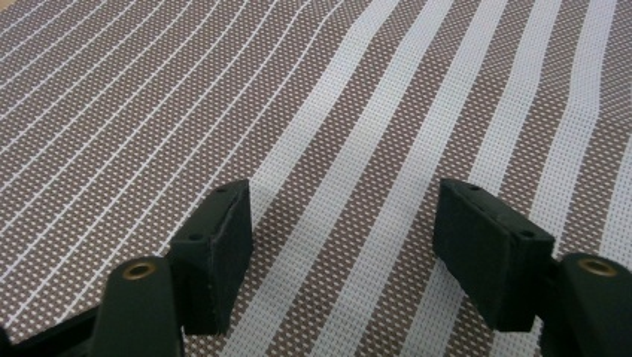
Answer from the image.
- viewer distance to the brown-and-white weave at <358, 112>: 13 centimetres
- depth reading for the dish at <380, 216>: Not in this picture
